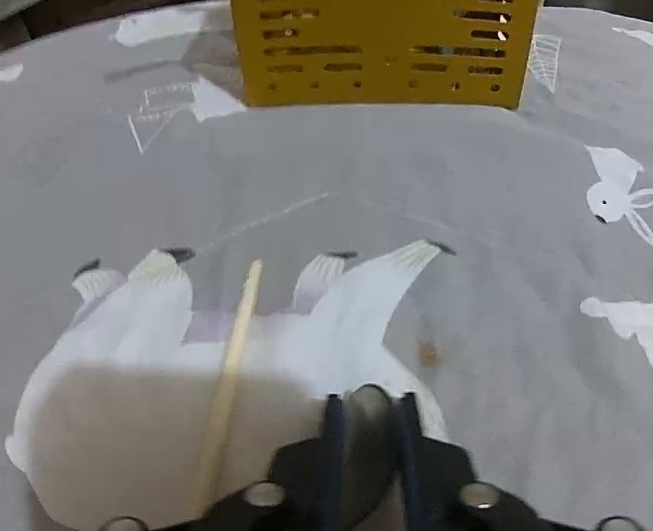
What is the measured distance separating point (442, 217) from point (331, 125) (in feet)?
0.266

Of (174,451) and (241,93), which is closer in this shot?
(174,451)

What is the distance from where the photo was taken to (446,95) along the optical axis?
0.232 meters

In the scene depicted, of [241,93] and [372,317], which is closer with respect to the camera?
[372,317]

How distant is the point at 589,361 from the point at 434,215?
0.268ft

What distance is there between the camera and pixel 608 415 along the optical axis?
0.399 ft

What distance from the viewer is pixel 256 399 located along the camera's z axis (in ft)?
0.447

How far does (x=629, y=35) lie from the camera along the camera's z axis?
29.7 cm

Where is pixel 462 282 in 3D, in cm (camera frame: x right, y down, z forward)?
(4.8, 0.6, 15.8)

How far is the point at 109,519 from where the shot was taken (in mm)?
113

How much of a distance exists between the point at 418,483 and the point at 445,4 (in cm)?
20.6

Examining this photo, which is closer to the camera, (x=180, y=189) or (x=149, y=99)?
(x=180, y=189)

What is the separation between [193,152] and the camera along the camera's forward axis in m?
0.218

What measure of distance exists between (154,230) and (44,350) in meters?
0.068

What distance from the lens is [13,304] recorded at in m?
0.168

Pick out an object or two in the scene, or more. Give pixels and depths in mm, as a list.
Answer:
- spoon [368, 455]: 121 mm

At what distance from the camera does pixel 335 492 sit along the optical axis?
0.082 metres

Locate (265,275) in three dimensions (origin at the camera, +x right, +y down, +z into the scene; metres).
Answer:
(-0.022, 0.003, 0.167)
